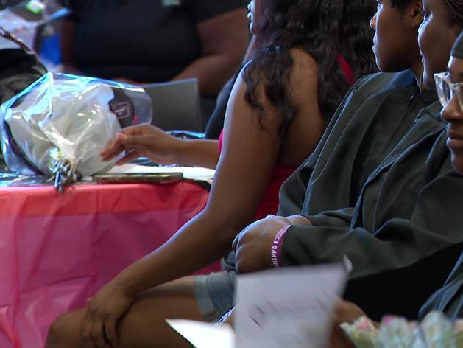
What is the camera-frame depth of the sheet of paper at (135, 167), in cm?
663.3
